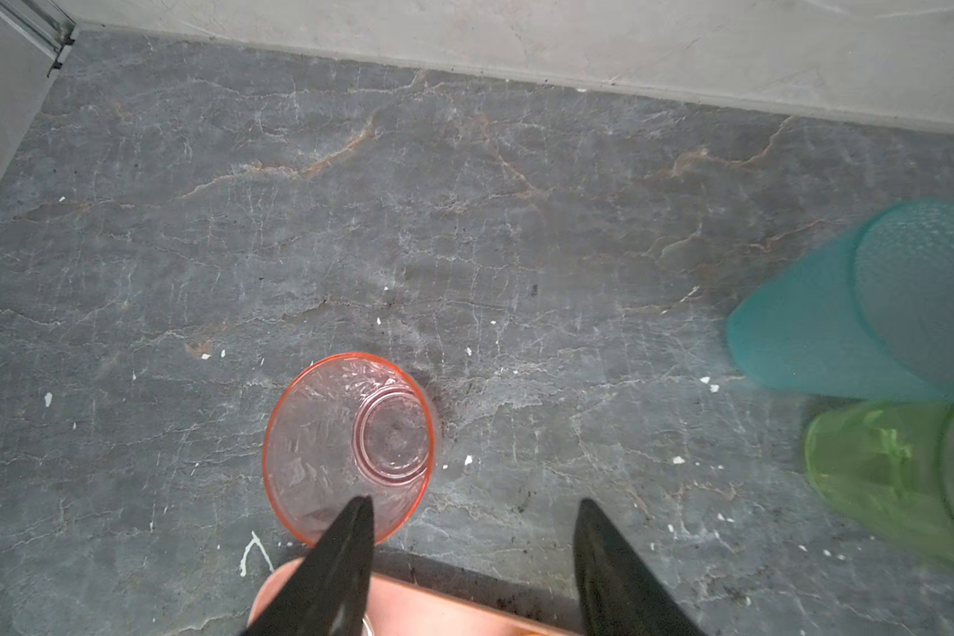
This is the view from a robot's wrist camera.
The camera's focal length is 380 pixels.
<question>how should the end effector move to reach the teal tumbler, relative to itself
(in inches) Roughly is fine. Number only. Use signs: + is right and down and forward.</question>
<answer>[+7, -1, +3]</answer>
